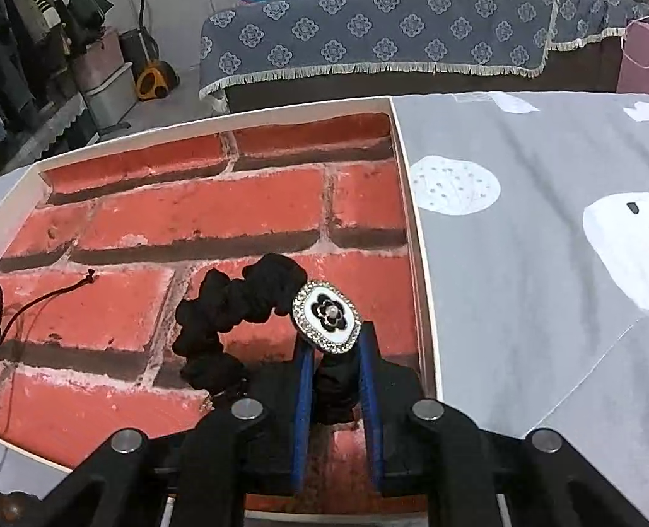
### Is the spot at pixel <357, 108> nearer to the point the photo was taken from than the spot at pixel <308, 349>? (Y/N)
N.

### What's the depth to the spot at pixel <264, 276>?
0.117 m.

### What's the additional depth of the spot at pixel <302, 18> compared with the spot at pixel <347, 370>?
0.988 m.

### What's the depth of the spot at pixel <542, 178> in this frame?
0.208 m.

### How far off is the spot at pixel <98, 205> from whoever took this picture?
0.273 m.

